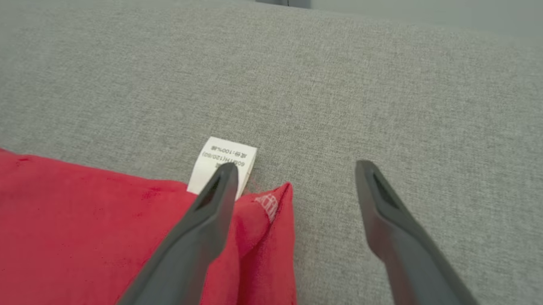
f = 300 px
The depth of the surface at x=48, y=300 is 13.2 cm.
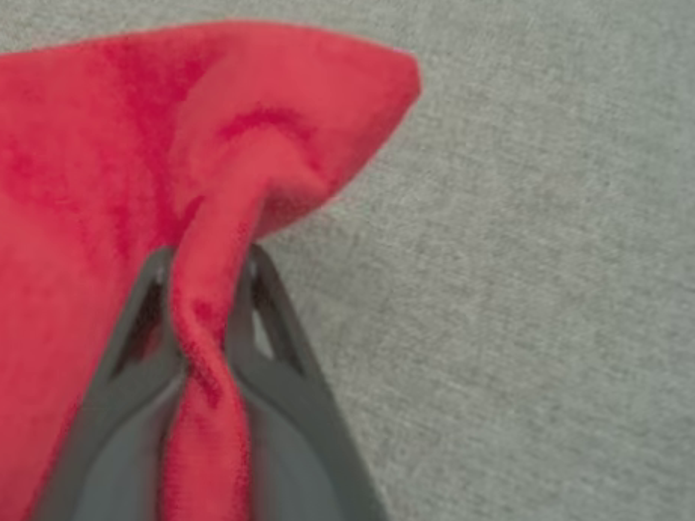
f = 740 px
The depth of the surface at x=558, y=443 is 14.0 cm.
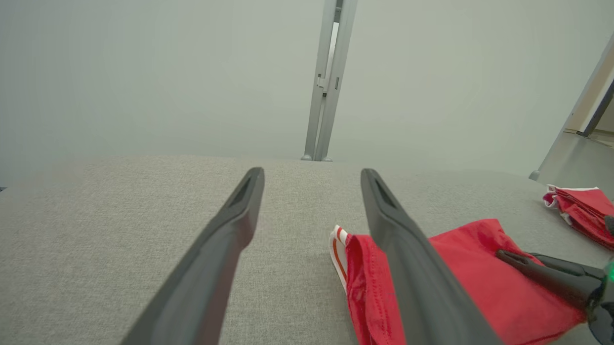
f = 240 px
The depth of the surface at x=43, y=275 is 21.0 cm.
